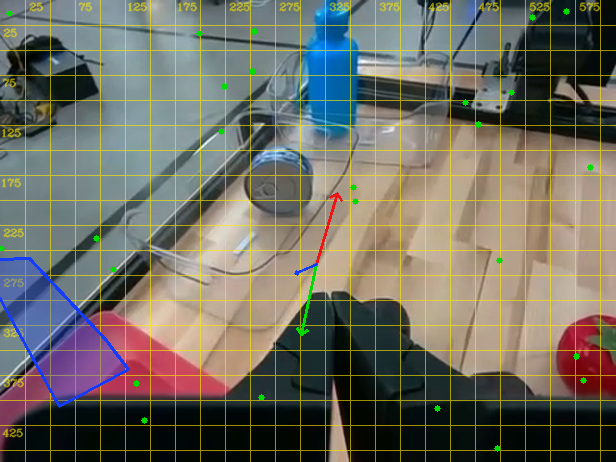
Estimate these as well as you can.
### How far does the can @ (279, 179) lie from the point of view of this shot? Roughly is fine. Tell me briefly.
Approximately 20 in.

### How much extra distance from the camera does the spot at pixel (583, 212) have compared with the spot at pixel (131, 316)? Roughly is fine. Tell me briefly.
About 3 in further away.

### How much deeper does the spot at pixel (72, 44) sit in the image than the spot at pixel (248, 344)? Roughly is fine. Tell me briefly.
My estimate is 123 in.

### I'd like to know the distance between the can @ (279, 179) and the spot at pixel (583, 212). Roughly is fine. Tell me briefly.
That's roughly 15 in.

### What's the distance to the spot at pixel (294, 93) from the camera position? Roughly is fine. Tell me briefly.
That's 27 in.

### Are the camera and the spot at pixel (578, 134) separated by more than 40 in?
No.

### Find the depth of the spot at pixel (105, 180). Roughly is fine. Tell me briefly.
The camera is 83 in from the spot at pixel (105, 180).

